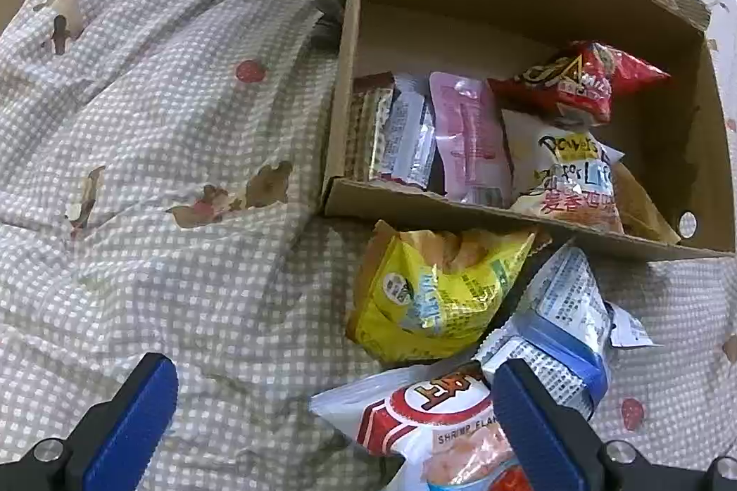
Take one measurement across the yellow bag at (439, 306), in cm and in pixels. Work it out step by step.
True size ≈ 6.1 cm
Endpoints: (437, 360), (444, 230)
Size in the image = √((444 - 437)² + (360 - 230)²) = 130 px
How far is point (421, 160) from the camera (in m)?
0.27
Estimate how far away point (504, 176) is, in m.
0.29
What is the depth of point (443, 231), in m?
0.21
